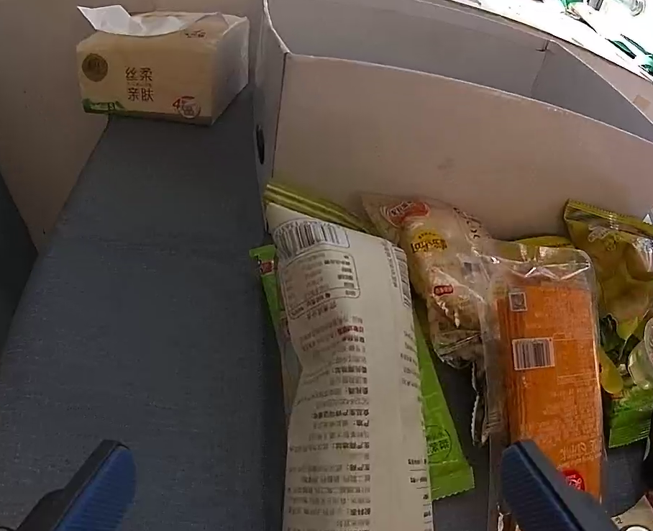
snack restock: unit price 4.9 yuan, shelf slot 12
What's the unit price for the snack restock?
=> The unit price is 4.9 yuan.
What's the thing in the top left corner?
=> It's a soft pack of tissues with one sheet sticking out.
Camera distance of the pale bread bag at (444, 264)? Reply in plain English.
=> I'd say 8.7 in.
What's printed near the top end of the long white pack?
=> A black barcode
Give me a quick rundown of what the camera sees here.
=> A blue-grey surface has a pack of tissues at the back left and an open pale box at the back right. Several packaged food items lie in front of the box, including a long white pack and an orange one in clear plastic. Two blue gripper fingers show at the bottom edge.
